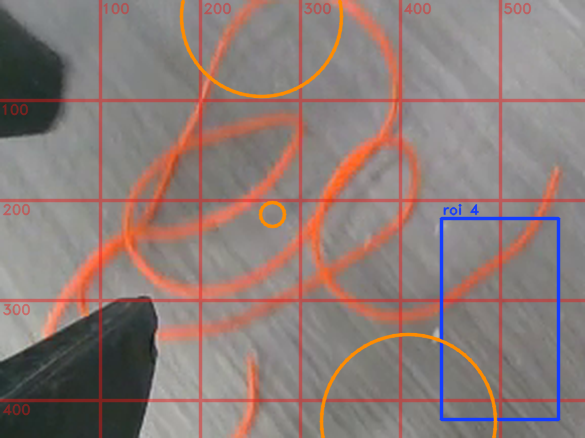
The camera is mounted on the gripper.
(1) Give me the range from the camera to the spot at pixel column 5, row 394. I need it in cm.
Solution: 10.2 cm
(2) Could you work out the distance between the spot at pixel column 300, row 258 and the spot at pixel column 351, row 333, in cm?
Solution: 2.7 cm
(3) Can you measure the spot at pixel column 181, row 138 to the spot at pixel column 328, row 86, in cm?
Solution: 5.0 cm
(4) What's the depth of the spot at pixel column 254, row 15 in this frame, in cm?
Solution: 25.7 cm
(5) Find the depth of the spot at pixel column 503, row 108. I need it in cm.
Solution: 23.3 cm
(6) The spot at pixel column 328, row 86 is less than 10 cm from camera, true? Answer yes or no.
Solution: No
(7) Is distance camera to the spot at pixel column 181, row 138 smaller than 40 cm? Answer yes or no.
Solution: Yes
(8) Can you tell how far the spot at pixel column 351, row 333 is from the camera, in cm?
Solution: 23.2 cm
